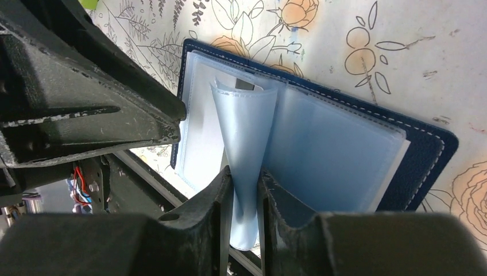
Give me the side offset to the wallet at (357,158), measured from the fingertips.
right by 0.049 m

Depth of the wallet at (357,158) from the viewer?
0.108 m

